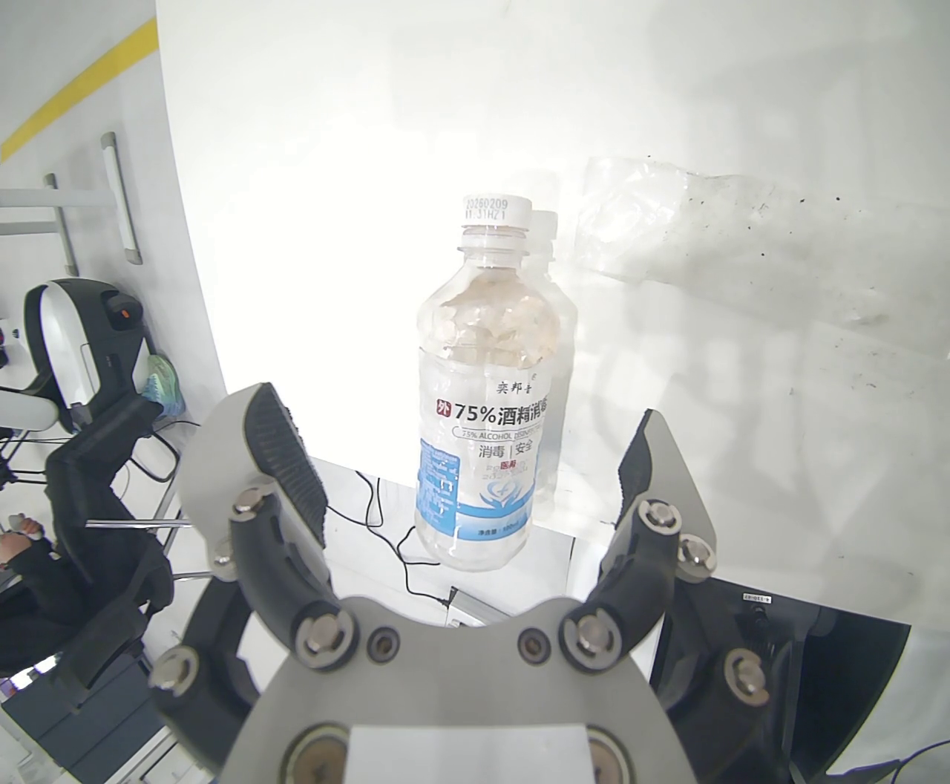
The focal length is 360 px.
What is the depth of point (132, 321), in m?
1.403
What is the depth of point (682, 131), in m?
0.136
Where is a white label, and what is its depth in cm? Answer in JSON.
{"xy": [483, 417], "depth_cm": 15.3}
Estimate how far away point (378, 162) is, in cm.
19.7
